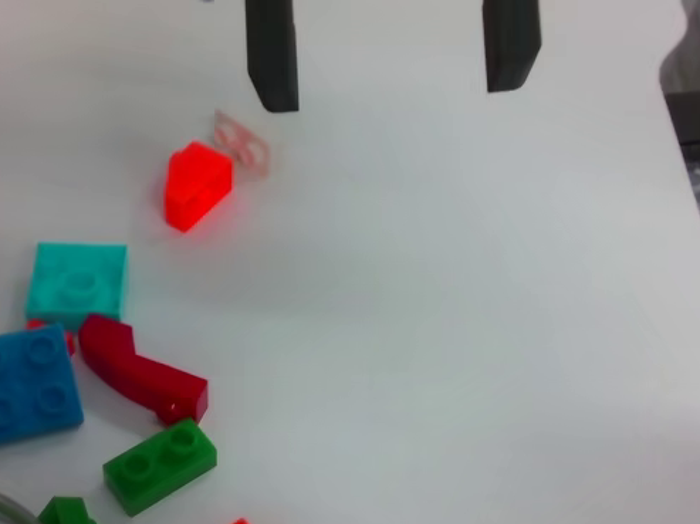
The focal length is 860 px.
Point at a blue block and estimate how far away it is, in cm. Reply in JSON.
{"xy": [24, 396], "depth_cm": 25.9}
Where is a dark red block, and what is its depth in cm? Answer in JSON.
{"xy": [169, 391], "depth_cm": 26.3}
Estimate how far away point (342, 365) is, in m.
0.288
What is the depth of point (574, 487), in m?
0.263
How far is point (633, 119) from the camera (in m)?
0.374
